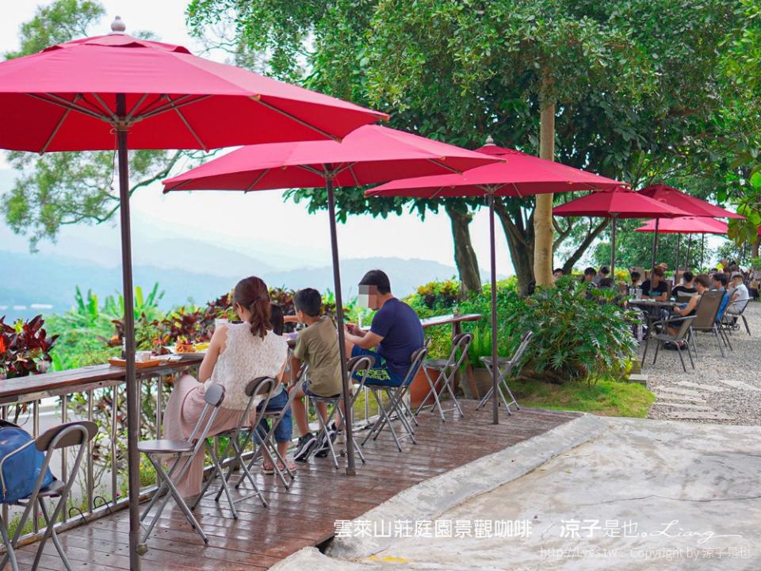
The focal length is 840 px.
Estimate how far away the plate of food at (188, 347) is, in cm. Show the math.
Edges: (166, 347), (208, 347)
Physical span: about 26.6 cm
Span in pixels = 208 - 166 = 42 px
Distance from the camera = focal length * physical span / span in pixels = 840 * 26.6 / 42 = 532.0 cm
